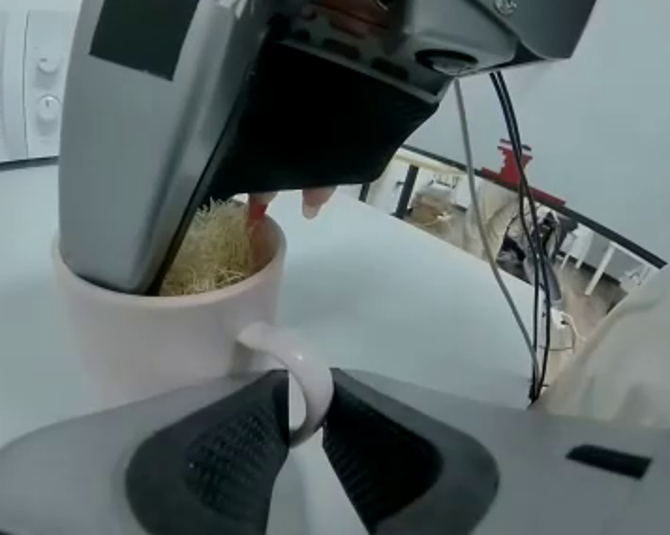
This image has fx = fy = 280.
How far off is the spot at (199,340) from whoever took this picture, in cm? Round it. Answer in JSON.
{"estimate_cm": 7}
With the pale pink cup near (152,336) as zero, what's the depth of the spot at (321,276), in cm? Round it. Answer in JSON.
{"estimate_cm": 20}
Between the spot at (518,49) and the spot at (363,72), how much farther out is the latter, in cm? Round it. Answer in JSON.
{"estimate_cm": 4}
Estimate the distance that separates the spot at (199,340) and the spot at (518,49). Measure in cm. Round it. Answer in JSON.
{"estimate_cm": 13}
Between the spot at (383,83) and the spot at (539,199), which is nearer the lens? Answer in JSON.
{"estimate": "spot at (383,83)"}
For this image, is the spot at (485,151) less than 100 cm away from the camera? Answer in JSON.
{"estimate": true}
